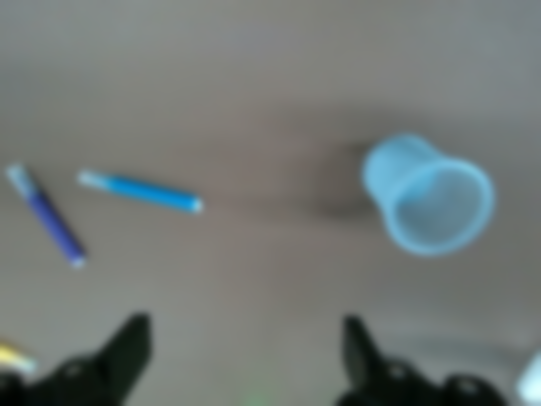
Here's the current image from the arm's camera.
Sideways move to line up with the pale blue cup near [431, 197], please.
0.19 m right
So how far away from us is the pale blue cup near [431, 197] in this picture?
0.36 m
